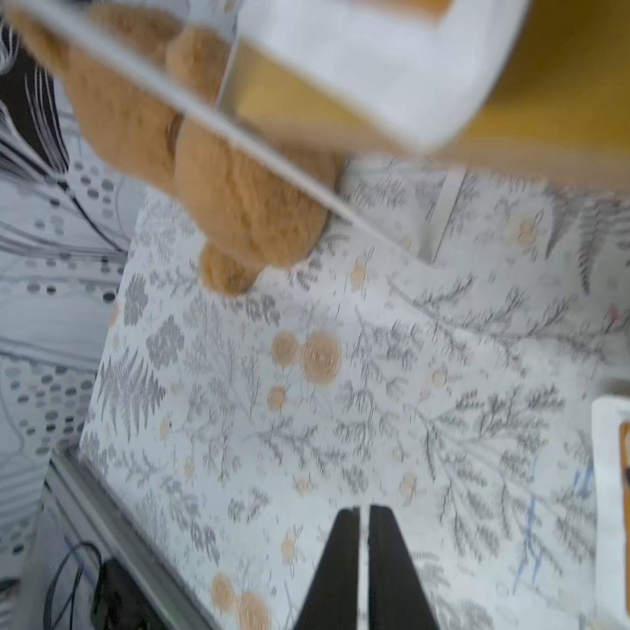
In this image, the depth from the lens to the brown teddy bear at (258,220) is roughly 230 millimetres.
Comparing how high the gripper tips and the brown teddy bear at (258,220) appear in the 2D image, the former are lower.
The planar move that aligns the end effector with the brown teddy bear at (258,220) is 68 millimetres left and 39 millimetres up.
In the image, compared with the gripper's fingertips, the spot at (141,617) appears lower.
